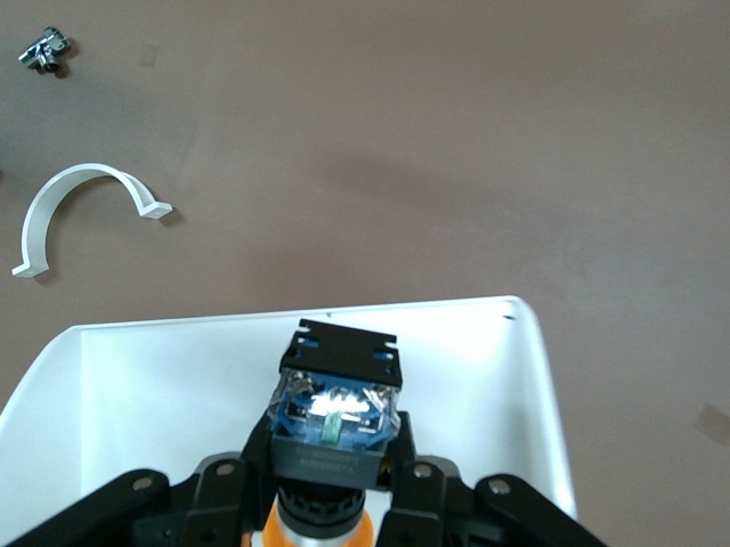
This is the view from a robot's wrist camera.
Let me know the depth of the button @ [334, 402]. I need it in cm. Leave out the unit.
13.8

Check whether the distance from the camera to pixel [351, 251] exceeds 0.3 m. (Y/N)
Y

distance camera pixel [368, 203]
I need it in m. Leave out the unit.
0.449

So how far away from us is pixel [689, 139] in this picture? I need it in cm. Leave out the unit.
39.9

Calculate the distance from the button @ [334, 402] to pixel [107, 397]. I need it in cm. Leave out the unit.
19.3

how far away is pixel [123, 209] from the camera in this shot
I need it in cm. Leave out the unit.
50.0

